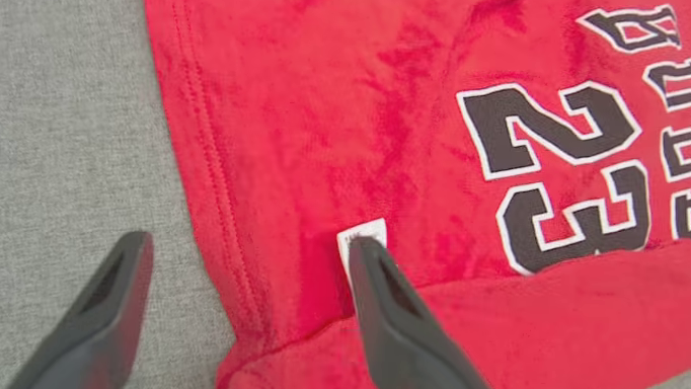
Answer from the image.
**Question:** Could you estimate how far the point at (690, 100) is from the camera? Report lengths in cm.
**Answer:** Around 27.5 centimetres.

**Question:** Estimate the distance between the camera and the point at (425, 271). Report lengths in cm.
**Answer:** Around 20.8 centimetres.

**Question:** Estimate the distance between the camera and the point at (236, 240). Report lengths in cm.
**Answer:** Around 18.1 centimetres.

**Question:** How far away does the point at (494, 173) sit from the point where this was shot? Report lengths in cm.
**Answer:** Around 23.0 centimetres.

